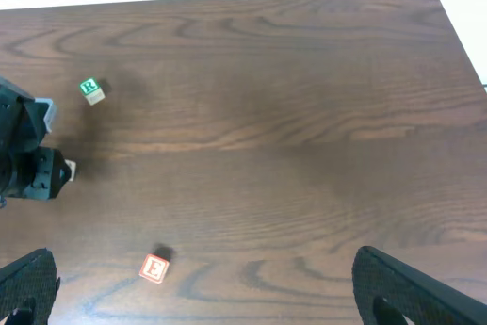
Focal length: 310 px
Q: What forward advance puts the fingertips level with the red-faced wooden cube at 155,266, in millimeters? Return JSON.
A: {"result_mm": 248}
